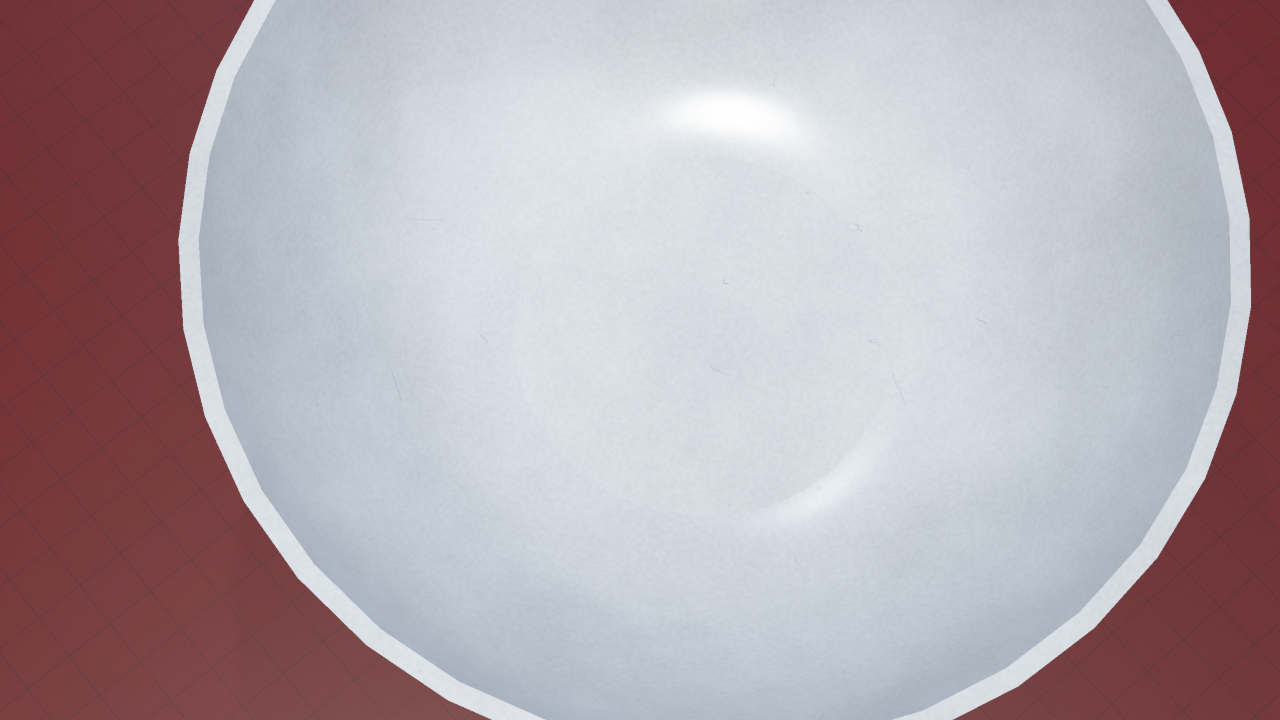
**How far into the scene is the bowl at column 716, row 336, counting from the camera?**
The photo places the bowl at column 716, row 336 at a depth of 377 millimetres.

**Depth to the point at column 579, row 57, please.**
From the viewpoint of this photo, the point at column 579, row 57 is 382 millimetres away.

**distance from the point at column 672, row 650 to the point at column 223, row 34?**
Straight-line distance, the point at column 672, row 650 to the point at column 223, row 34: 141 millimetres.

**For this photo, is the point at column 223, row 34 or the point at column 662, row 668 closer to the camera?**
Of the point at column 223, row 34 and the point at column 662, row 668, the shallower in depth is the point at column 662, row 668.

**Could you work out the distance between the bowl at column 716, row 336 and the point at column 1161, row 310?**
From the bowl at column 716, row 336 to the point at column 1161, row 310 it is 76 millimetres.

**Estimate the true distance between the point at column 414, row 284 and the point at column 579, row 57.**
distance from the point at column 414, row 284 to the point at column 579, row 57 is roughly 50 millimetres

